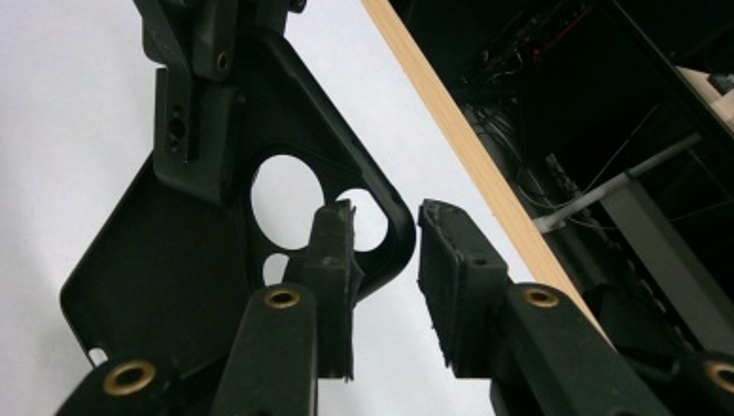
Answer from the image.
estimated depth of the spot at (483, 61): 67.9in
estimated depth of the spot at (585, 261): 70.9in
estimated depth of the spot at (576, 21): 69.8in
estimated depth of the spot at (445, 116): 20.8in
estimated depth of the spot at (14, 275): 7.5in
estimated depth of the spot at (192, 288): 5.5in
